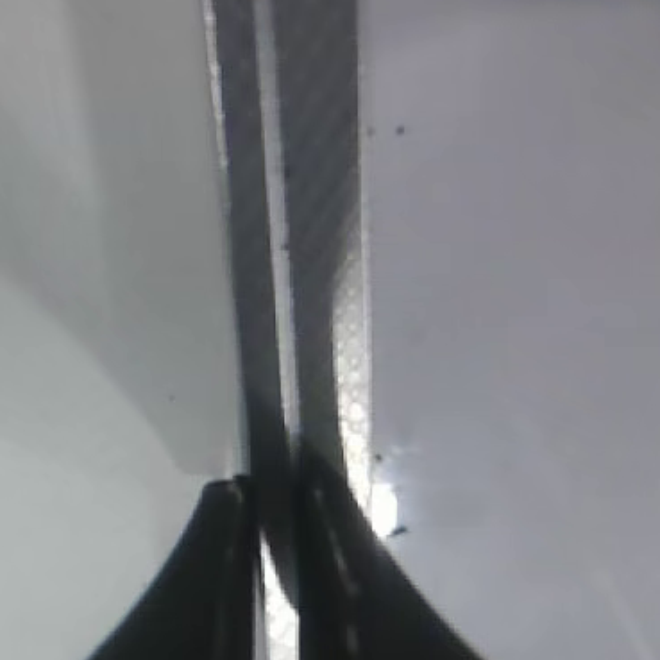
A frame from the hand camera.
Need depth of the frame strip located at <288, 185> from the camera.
Around 11.4 centimetres.
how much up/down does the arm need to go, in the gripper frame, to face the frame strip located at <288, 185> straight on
5.1 centimetres up.
